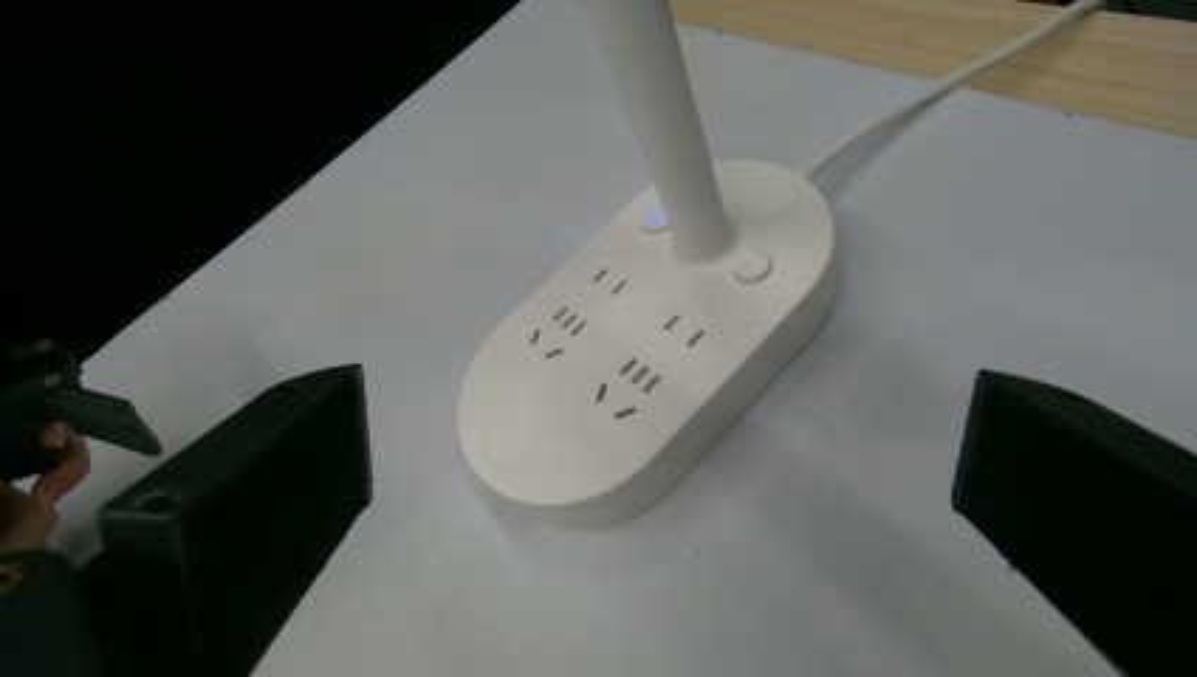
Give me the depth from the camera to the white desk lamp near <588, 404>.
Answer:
230 mm
